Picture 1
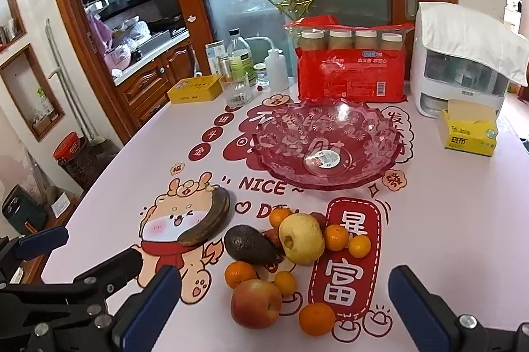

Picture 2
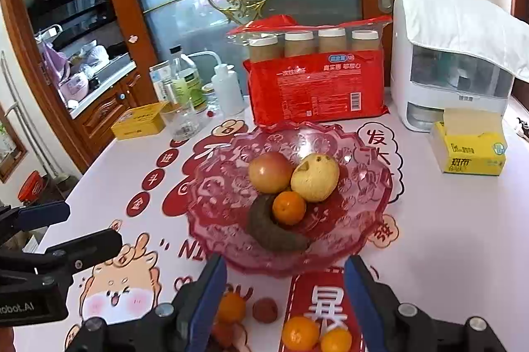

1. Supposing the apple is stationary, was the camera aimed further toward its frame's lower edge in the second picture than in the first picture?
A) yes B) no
A) yes
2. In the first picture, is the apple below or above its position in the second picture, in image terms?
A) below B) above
A) below
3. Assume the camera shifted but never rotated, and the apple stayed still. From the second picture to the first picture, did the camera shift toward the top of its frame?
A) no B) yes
B) yes
